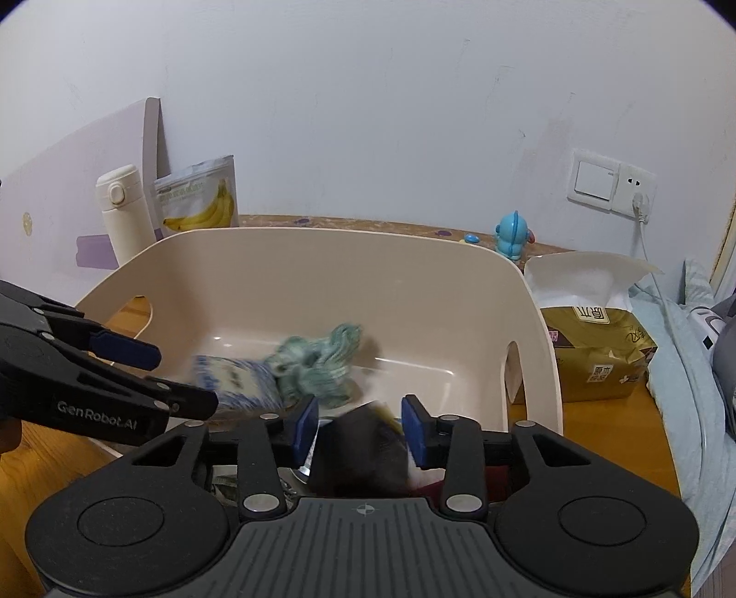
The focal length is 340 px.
Hey, which is nearer the camera, the surface at [182, 98] or the surface at [417, 585]?
1) the surface at [182, 98] 2) the surface at [417, 585]

2) the surface at [417, 585]

Between the surface at [256, 79] and the surface at [238, 522], which is nearer the lens?
1) the surface at [238, 522] 2) the surface at [256, 79]

1) the surface at [238, 522]

What's the depth to the surface at [303, 555]?
1) 0.006 m 2) 0.022 m 3) 0.044 m 4) 0.011 m

3) 0.044 m

Depth check: is the surface at [304, 144] in front of the surface at [195, 296] from the camera's point of view?
1) Yes 2) No

2) No

